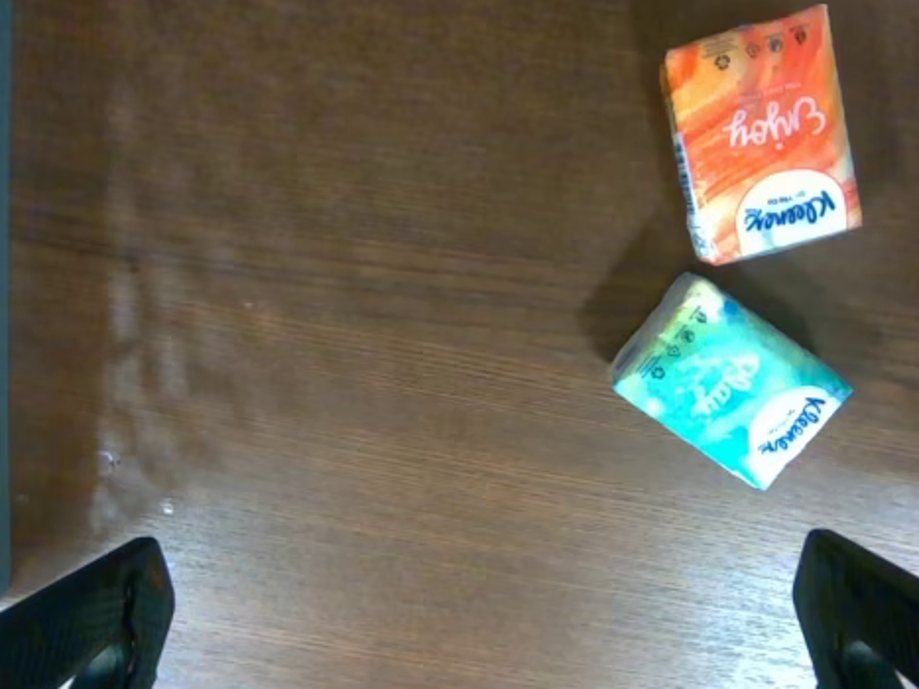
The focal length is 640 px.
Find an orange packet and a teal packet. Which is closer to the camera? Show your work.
Orange packet: pixel (750, 85), depth ≈ 21.0 cm
Teal packet: pixel (711, 371), depth ≈ 23.5 cm
Compare the depths: 21.0 < 23.5
Closer to the camera: orange packet
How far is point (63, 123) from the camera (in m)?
0.258
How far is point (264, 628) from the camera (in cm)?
31.2
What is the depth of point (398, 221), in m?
0.259
